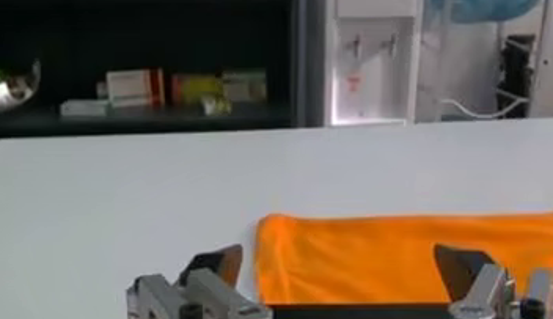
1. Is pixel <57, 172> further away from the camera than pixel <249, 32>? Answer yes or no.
no
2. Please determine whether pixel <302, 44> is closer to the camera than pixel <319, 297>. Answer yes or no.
no
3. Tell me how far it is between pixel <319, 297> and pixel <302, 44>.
1.35 metres
